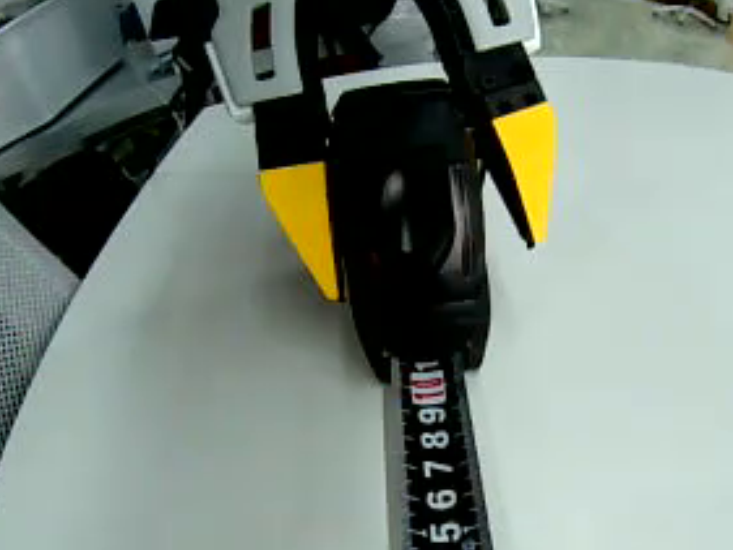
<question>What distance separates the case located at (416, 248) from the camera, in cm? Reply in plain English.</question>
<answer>The depth of the case located at (416, 248) is 16.9 cm.</answer>
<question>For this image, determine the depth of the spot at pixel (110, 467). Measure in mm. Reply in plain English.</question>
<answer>The camera is separated from the spot at pixel (110, 467) by 178 mm.</answer>
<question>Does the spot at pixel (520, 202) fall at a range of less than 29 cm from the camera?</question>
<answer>yes</answer>
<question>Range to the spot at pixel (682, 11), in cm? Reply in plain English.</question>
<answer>Seen from the camera, the spot at pixel (682, 11) lies at a depth of 322.6 cm.</answer>
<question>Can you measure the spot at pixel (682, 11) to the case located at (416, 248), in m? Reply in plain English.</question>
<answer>The estimated distance from the case located at (416, 248) to the spot at pixel (682, 11) is 4.232 m.</answer>
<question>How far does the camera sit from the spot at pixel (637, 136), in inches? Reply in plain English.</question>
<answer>The z-distance from the camera to the spot at pixel (637, 136) is 11.8 in.</answer>
